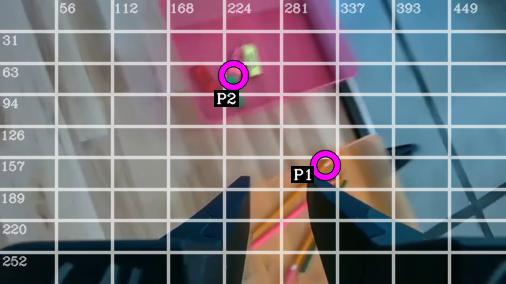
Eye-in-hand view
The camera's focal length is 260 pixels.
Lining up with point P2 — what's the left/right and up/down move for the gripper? 4.9 centimetres to the left; 1.5 centimetres up.
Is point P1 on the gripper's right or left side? Right.
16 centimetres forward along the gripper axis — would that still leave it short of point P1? Yes.
